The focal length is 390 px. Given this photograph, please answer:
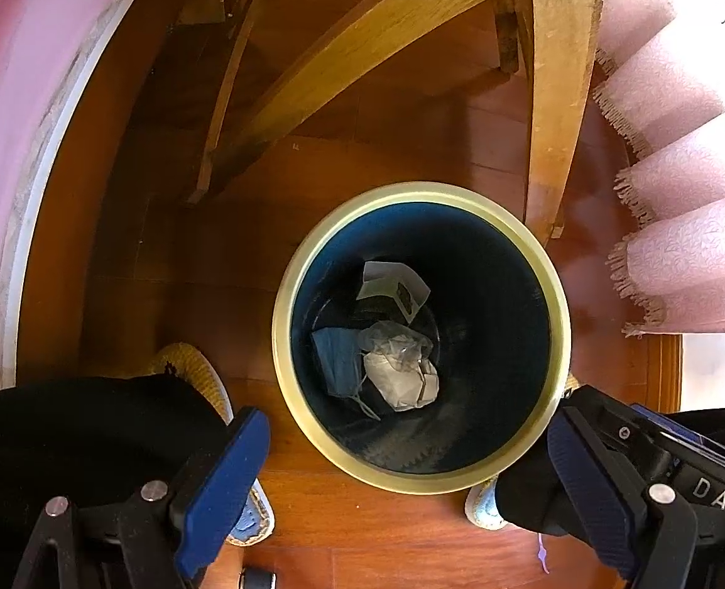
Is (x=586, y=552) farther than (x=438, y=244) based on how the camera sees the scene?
Yes

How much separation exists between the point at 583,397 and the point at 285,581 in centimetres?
52.3

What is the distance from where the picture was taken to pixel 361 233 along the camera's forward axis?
1.129ft

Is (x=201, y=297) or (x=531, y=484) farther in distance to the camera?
(x=201, y=297)

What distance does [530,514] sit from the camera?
1.212ft

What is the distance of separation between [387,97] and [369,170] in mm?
148

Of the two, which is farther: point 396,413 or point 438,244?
point 396,413

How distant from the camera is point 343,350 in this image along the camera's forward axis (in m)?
0.493

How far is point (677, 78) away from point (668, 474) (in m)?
0.693

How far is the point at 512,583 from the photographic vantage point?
0.494 m

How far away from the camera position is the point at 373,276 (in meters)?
0.451

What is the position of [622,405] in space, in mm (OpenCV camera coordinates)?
(109, 47, 132)

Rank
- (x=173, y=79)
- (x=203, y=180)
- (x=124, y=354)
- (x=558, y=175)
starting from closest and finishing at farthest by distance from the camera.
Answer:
(x=558, y=175), (x=203, y=180), (x=124, y=354), (x=173, y=79)

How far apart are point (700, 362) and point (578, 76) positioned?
61.2 cm

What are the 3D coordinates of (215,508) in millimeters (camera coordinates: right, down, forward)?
(-36, 50, 77)

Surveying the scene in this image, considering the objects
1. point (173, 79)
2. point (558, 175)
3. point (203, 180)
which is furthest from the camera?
point (173, 79)

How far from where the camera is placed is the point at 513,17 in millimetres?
476

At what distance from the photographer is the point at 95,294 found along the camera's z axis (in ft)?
1.506

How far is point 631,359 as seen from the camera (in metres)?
0.609

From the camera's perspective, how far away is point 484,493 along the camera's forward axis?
0.469 meters

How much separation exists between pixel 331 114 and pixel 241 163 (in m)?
0.268

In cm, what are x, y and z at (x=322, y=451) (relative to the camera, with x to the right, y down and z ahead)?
(-2.9, 10.6, 24.8)

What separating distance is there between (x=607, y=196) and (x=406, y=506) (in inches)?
27.23
